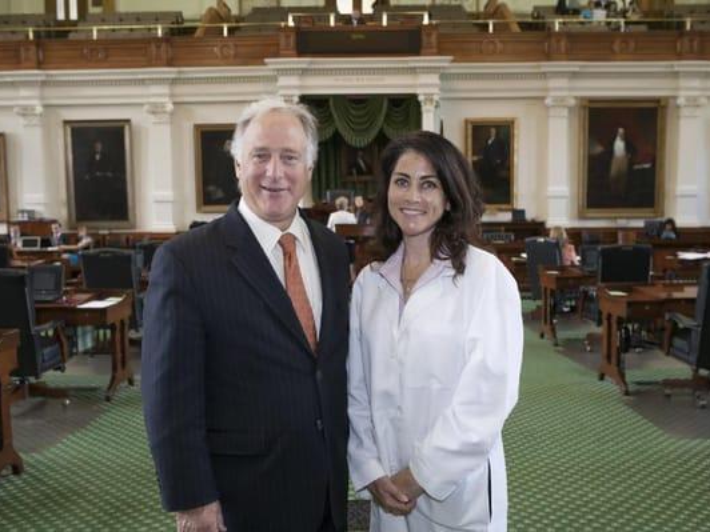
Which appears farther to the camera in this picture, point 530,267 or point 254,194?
point 530,267

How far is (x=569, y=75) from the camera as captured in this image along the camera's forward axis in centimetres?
1602

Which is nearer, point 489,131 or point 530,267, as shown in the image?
point 530,267

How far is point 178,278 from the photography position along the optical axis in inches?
80.4

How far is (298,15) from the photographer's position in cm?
1732

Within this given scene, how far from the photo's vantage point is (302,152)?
2189mm

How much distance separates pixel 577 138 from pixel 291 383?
15.4 metres

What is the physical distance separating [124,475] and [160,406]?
3.35 metres

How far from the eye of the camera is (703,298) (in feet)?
19.3

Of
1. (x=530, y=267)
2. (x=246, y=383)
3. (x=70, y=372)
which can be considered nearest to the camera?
(x=246, y=383)

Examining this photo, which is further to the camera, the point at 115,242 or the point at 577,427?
the point at 115,242

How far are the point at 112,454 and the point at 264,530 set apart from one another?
3.70 meters

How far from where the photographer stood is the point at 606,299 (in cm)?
697

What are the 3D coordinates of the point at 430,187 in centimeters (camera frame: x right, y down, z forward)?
(22, -23, 233)

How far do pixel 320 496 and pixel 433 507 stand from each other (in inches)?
13.8

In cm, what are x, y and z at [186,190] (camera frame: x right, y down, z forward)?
(-360, -162, 1679)

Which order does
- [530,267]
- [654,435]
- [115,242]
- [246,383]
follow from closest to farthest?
[246,383], [654,435], [530,267], [115,242]

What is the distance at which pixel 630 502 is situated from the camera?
179 inches

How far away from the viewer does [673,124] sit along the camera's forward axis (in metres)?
16.4

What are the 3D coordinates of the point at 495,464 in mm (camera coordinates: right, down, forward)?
(416, 588, 2335)

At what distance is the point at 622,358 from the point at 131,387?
4.55 m

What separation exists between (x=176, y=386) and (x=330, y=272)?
558mm

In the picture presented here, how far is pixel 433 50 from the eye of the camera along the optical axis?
1554 cm
